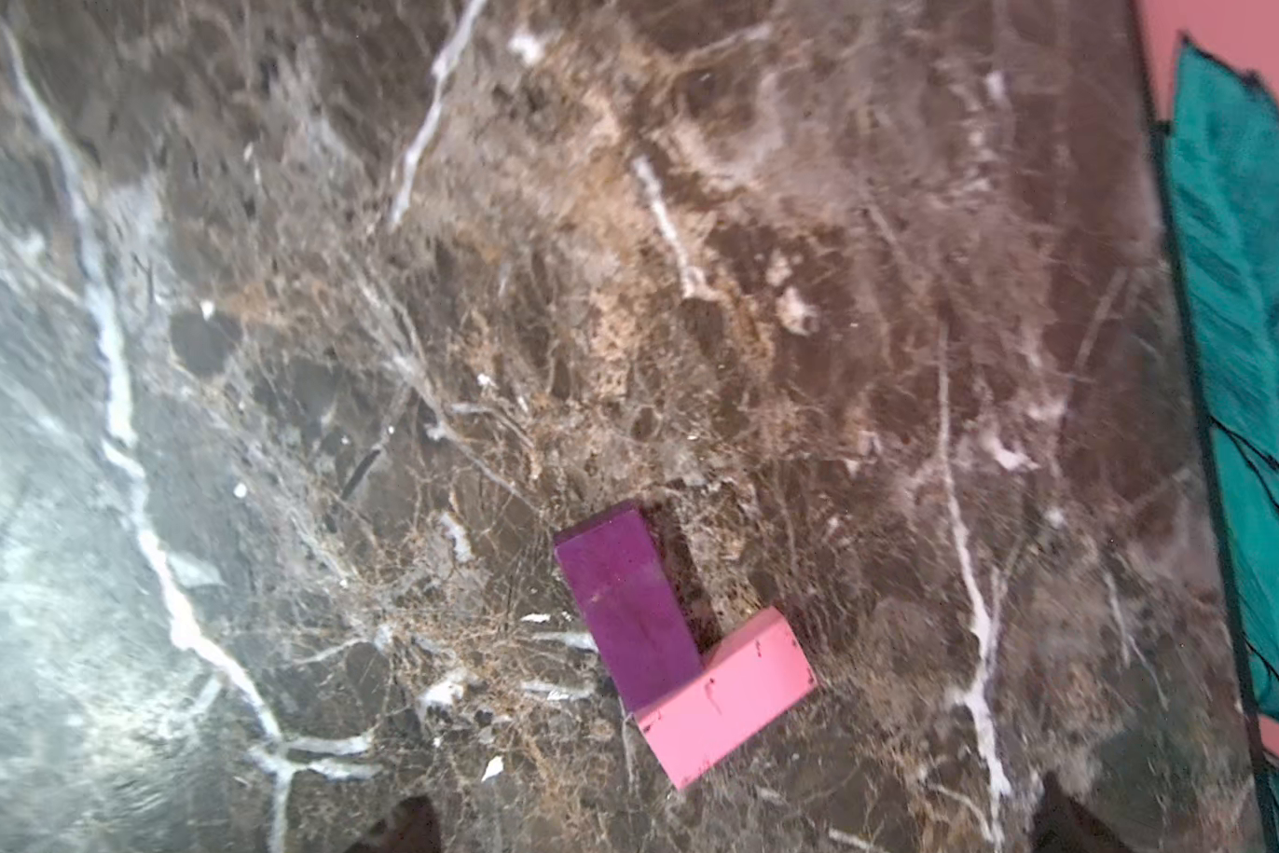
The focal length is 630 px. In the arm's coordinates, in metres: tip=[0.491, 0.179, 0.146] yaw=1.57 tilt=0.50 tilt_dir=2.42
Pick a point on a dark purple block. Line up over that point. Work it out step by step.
Dark purple block: at (624, 611)
Going straight down, the gripper lands at: (616, 602)
Offset right in the image ≈ 0.003 m
Offset up in the image ≈ -0.003 m
Image right, in the arm's axes = (cos(yaw), sin(yaw)) = (cos(1.57), sin(1.57)) = (0.001, 1.000)
Image up, in the arm's axes = (-sin(yaw), cos(yaw)) = (-1.000, 0.001)
Move = offset right * image right + offset up * image up = 0.003 * (0.001, 1.000) + (-0.003) * (-1.000, 0.001) = (0.003, 0.003) m
Goal = tip + move = (0.491, 0.179) + (0.003, 0.003) = (0.494, 0.182) m
Length of the move = sqrt(0.003^2 + 0.003^2) = 0.004 m
Lined up already (within 0.02 m)? 0.004 < 0.02, so yes
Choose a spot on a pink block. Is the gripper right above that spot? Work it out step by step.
Pink block: at (731, 696)
Going straight down, the gripper lands at: (616, 602)
Offset right in the image ≈ 0.039 m
Offset up in the image ≈ -0.035 m
Image right, in the arm's axes = (cos(yaw), sin(yaw)) = (cos(1.57), sin(1.57)) = (0.001, 1.000)
Image up, in the arm's axes = (-sin(yaw), cos(yaw)) = (-1.000, 0.001)
Move = offset right * image right + offset up * image up = 0.039 * (0.001, 1.000) + (-0.035) * (-1.000, 0.001) = (0.035, 0.039) m
Goal = tip + move = (0.491, 0.179) + (0.035, 0.039) = (0.526, 0.218) m
Length of the move = sqrt(0.035^2 + 0.039^2) = 0.052 m
Lined up (within 0.02 m)? 0.052 >= 0.02, so no
